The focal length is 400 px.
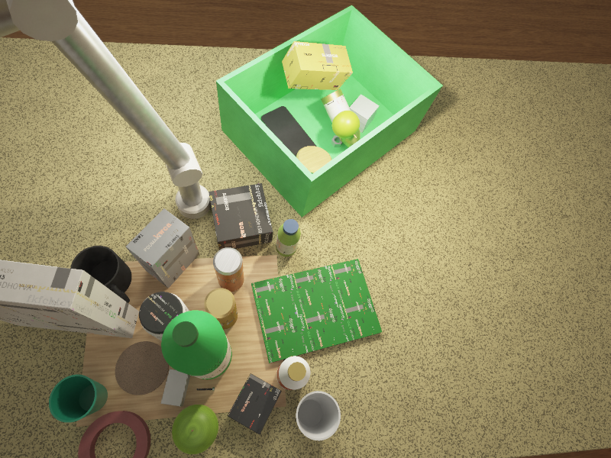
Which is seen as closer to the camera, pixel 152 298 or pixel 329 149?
pixel 152 298

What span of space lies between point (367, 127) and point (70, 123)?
72.1 cm

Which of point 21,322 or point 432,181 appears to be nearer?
point 21,322

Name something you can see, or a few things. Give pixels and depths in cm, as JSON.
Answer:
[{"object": "phone", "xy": [287, 129], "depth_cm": 100.2}, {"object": "box", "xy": [62, 301], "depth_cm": 52.1}, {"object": "can", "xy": [229, 269], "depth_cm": 72.3}, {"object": "bottle", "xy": [293, 373], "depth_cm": 66.8}]

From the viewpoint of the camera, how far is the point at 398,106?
1.038 metres

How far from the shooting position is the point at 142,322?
2.159 ft

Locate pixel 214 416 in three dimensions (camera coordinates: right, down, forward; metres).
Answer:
(-0.160, 0.329, 0.707)

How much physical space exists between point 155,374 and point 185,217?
0.328 m

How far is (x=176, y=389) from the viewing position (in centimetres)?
73.1

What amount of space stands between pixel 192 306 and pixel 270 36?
1661 mm

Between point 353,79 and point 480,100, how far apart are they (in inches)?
14.42

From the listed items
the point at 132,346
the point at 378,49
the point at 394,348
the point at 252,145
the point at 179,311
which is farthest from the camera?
the point at 378,49

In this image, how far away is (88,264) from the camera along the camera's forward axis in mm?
798

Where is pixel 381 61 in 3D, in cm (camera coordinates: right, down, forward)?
(18.7, -41.2, 98.9)

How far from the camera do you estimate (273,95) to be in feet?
3.319

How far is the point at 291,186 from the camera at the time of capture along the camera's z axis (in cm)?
86.5

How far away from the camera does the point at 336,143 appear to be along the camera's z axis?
997 mm

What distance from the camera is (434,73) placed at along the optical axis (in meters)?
1.149
